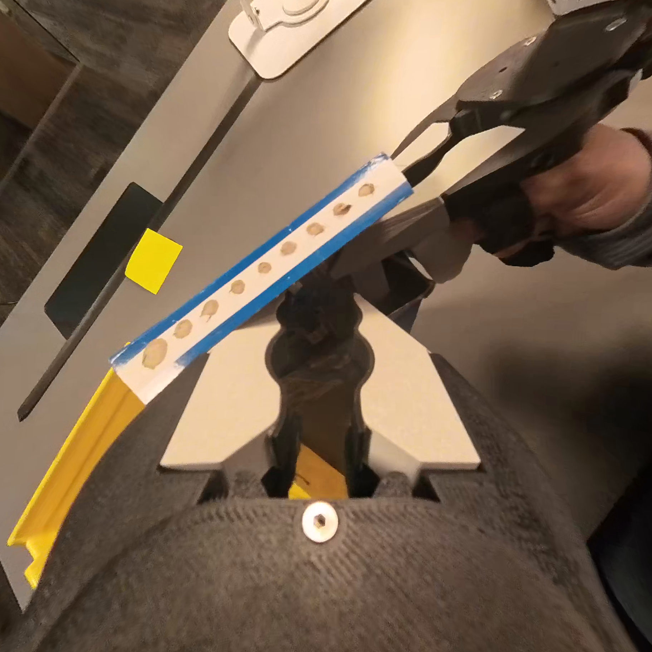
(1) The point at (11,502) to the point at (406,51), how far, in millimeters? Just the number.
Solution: 803
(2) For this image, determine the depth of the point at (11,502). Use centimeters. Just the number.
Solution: 40.6
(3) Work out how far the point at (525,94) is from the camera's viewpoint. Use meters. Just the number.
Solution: 0.126
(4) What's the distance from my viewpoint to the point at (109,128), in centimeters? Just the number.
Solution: 164.6
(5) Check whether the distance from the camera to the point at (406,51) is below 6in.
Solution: No.
